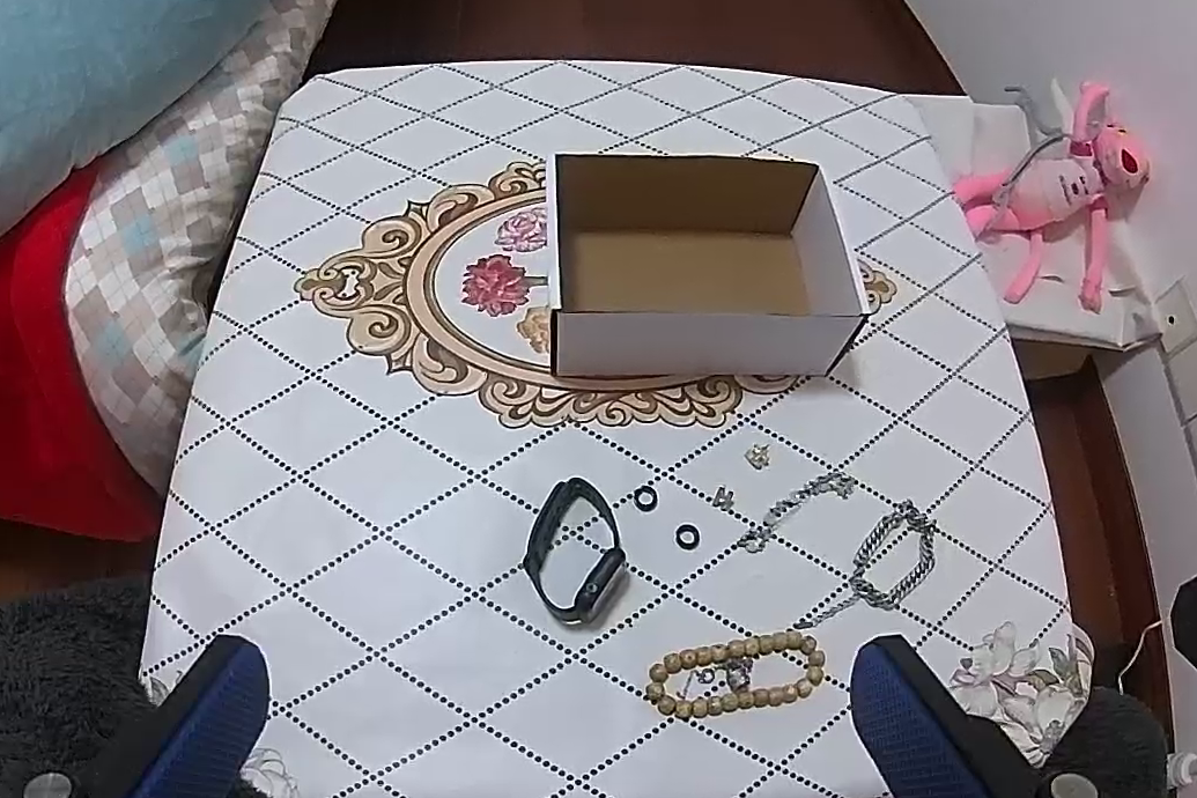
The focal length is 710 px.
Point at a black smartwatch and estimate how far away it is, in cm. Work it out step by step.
Pixel: (610, 574)
Endpoints: (545, 500), (604, 603)
Apparent span = √((604 − 545)² + (603 − 500)²) = 119 px
True span ≈ 6.1 cm
Distance = focal length × true span / apparent span = 710 × 6.1 / 119 = 36.4 cm
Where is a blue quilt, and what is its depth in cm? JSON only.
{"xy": [44, 5], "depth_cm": 35.9}
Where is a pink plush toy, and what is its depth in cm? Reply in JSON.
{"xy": [1105, 167], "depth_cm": 66.7}
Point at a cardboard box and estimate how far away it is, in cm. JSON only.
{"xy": [694, 265], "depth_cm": 44.7}
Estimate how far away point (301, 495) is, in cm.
38.3
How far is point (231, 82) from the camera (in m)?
0.521
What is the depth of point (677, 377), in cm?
41.7
